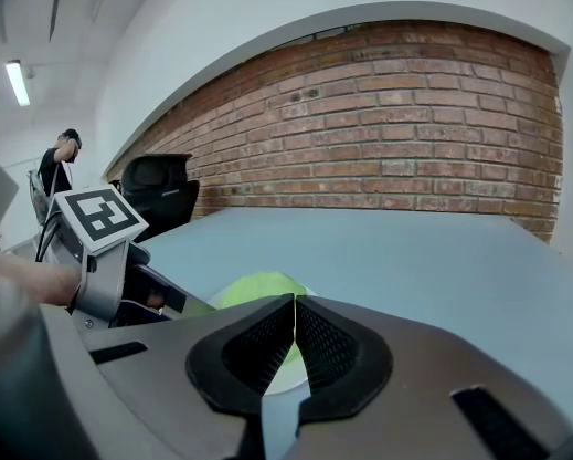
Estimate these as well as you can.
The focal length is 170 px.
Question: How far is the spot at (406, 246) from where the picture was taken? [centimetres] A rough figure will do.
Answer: 31 centimetres

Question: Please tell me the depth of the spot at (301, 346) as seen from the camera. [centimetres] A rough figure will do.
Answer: 10 centimetres

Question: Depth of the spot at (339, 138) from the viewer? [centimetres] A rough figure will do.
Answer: 50 centimetres

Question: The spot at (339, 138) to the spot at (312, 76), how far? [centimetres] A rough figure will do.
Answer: 26 centimetres

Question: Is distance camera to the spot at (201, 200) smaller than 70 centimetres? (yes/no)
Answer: no

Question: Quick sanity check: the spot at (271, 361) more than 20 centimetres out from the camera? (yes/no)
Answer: no

